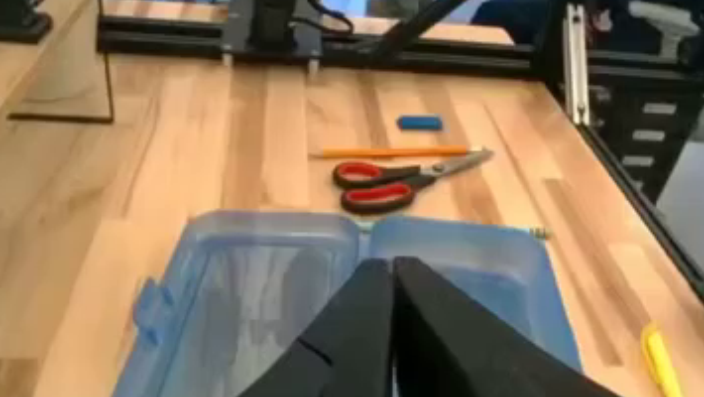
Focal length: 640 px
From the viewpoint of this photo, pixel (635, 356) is 48.3 cm away.
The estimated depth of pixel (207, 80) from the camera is 75.2 cm.
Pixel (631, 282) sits 54.9 cm from the camera.
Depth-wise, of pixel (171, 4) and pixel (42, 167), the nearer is pixel (42, 167).
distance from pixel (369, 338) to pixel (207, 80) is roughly 71.7 cm
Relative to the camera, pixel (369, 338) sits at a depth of 7.4 cm.
